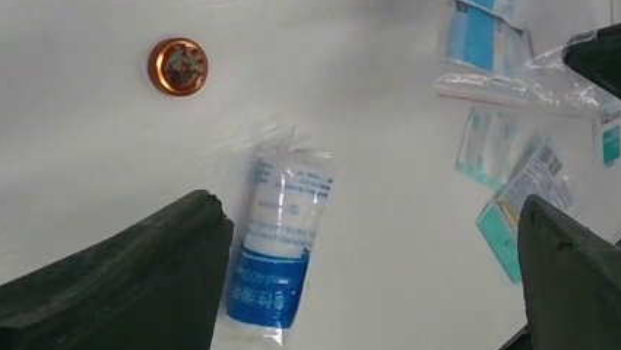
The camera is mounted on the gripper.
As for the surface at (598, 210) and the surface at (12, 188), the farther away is the surface at (598, 210).
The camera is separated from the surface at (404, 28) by 0.380m.
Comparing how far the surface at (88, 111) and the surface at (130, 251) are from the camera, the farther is the surface at (88, 111).
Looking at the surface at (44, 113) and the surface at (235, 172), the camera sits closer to the surface at (44, 113).
